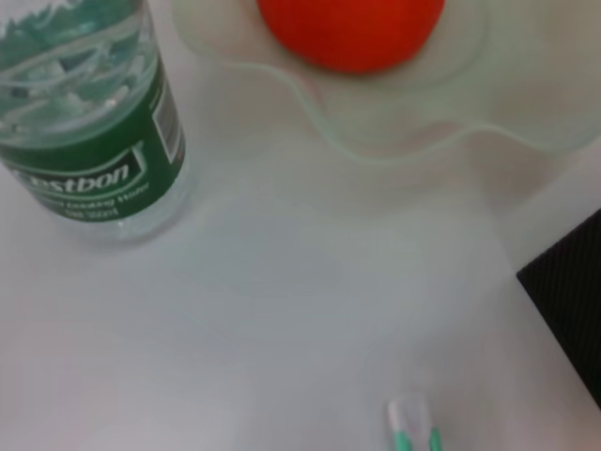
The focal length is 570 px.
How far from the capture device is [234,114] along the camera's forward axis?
0.829 feet

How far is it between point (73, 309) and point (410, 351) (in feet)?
0.422

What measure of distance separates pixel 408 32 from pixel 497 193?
0.078m

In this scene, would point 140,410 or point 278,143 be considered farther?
point 278,143

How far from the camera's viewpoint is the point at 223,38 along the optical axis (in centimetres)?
26.7

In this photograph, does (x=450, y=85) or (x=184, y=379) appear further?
(x=450, y=85)

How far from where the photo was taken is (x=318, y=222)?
0.772ft

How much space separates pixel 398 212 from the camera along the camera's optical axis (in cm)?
23.9

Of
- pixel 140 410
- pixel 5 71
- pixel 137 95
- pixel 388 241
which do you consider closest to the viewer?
pixel 5 71

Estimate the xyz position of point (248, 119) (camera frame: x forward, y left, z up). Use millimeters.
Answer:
(252, 26, 47)

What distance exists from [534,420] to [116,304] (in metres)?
0.161

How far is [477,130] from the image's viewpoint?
25.5 cm

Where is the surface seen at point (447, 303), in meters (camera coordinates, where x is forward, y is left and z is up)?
(0.225, -0.056, -0.030)

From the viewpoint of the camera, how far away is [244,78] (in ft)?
0.854

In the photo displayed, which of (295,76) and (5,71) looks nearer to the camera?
(5,71)

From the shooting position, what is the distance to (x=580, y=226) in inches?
7.21

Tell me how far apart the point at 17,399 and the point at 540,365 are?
19.2 cm

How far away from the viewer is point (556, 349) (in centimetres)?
22.1

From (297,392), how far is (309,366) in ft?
0.033

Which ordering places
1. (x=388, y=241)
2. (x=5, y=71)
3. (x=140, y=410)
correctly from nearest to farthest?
1. (x=5, y=71)
2. (x=140, y=410)
3. (x=388, y=241)

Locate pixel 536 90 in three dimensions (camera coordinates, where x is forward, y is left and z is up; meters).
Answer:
(0.262, -0.105, 0.062)

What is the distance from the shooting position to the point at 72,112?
149 mm

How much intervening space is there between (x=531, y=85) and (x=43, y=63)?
0.690 feet
